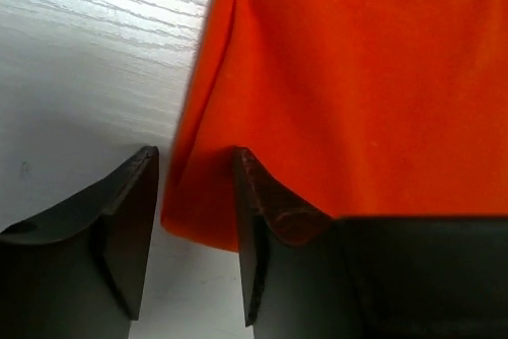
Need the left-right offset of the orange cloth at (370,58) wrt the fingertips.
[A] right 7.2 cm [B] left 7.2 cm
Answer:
[A]
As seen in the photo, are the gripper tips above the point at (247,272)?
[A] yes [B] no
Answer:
[A]
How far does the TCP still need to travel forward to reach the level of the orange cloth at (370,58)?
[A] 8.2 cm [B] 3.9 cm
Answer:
[B]
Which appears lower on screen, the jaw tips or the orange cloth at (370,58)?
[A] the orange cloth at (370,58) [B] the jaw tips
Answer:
[B]
